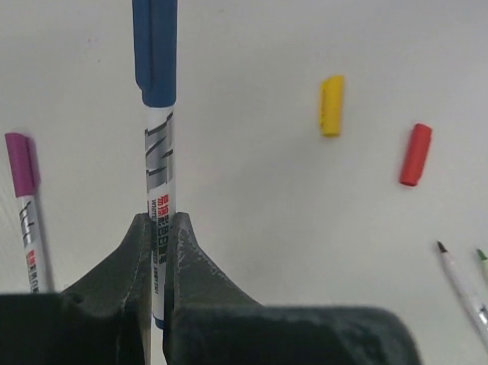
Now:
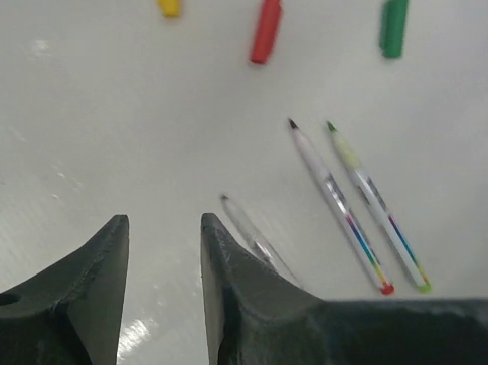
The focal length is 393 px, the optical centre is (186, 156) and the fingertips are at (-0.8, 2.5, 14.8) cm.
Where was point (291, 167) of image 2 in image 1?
[439, 290]
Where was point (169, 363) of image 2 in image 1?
out of view
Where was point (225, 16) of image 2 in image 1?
[378, 139]
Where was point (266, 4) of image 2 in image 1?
[417, 133]
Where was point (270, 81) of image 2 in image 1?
[418, 202]
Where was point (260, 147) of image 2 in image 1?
[407, 265]
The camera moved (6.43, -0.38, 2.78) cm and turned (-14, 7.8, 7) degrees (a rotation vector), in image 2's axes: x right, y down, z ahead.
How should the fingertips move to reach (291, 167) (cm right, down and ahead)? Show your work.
Same point in image 1: (439, 290)
Lens distortion: small
With the camera's turn undone = (439, 290) rotated by (14, -7.8, -7) degrees = (368, 159)
Disparity in x = 368 - 291 = 77 px
Pixels from centre = 368 - 186 = 182 px
Depth = (focal length * move right - pixels from centre * move ahead) / disparity = (393 * 6.43 - 182 * 2.78) / 77 = (2526.99 - 505.96) / 77 = 2021.03 / 77 = 26.2 cm
Right of the camera = (x - centre x) * depth / focal length = (291 - 186) * 26.2 / 393 = 7.0 cm
Down from the camera = (y - centre y) * depth / focal length = (167 - 156) * 26.2 / 393 = 0.7 cm
Offset = (right, down, depth) - fingertips = (7.0, 0.7, 26.2) - (-0.8, 2.5, 14.8) = (7.8, -1.8, 11.4) cm
Would the fingertips close on that exact spot? no
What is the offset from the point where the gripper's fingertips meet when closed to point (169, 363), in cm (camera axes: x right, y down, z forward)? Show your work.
Same point in image 1: out of view, so can't triangulate
Estimated depth ~ 24.2 cm
Right of the camera ~ -1.0 cm
Down from the camera ~ 12.9 cm
Offset = (right, down, depth) - fingertips = (-1.0, 12.9, 24.2) - (-0.8, 2.5, 14.8) = (-0.2, 10.4, 9.4) cm
Would the fingertips close on that exact spot? no
